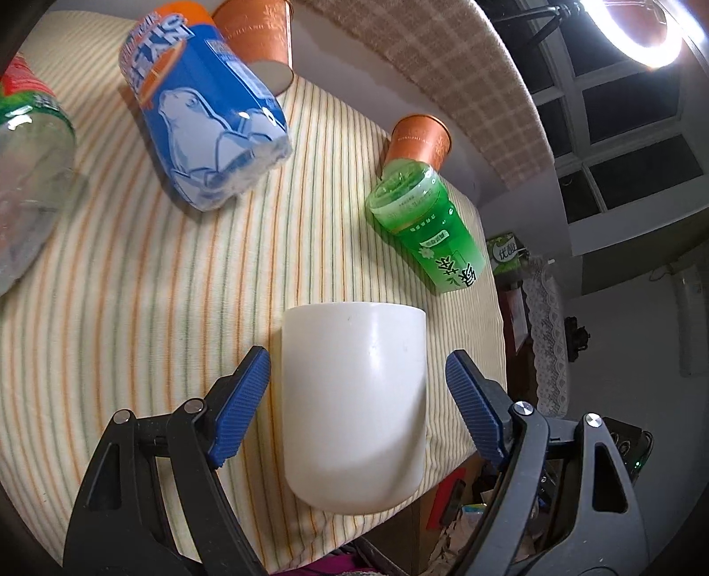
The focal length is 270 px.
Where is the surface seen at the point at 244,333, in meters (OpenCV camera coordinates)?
(-0.058, 0.028, 0.133)

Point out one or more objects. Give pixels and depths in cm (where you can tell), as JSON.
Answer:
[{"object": "striped tablecloth", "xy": [133, 288], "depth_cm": 9.6}, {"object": "plain white cup", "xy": [355, 399], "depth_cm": 9.3}, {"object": "clear bottle", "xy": [31, 155]}, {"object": "blue-labelled bottle", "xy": [200, 107], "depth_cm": 8.0}]

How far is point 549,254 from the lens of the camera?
3.222 ft

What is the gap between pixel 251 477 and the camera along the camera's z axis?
109mm

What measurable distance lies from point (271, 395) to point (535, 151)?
1.744 ft

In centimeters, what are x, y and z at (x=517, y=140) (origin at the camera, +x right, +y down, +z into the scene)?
(27.2, -23.5, 35.6)

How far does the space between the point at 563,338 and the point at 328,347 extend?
122.1 cm

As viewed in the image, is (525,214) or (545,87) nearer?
(525,214)

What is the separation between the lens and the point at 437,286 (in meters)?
0.262

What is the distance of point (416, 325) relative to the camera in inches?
4.55

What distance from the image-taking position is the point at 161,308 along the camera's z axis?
0.342ft

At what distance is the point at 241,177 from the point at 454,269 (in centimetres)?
19.1

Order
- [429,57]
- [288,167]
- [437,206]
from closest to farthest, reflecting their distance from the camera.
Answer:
[288,167], [437,206], [429,57]

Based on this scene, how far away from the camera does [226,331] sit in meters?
0.126

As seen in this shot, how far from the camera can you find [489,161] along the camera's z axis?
41.7cm

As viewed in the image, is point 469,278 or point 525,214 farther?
point 525,214

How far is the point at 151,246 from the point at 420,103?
34.9 cm

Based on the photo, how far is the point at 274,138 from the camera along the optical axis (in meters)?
0.099
